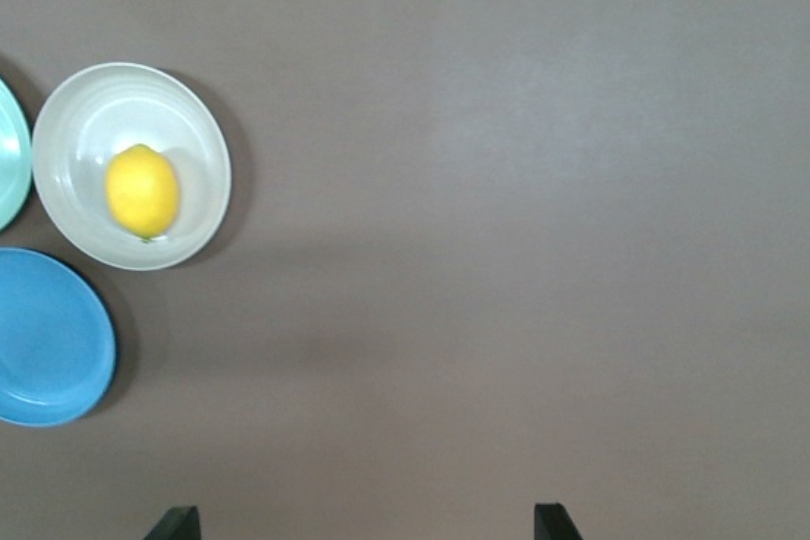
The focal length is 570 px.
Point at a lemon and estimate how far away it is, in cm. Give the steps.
Pixel: (141, 183)
Edges: (114, 218), (170, 162)
Span in pixels = √((170 - 114)² + (218 - 162)²) = 79 px
Real span ≈ 7.3 cm
Depth = focal length · real span / span in pixels = 570 · 7.3 / 79 = 52.7 cm
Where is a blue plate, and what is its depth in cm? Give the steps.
Pixel: (24, 330)
Edges: (24, 250), (24, 423)
Span in pixels = 423 - 250 = 173 px
Real span ≈ 18.8 cm
Depth = focal length · real span / span in pixels = 570 · 18.8 / 173 = 61.9 cm
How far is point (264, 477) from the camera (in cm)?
62.5
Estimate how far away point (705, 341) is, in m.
0.567
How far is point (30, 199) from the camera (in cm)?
58.7
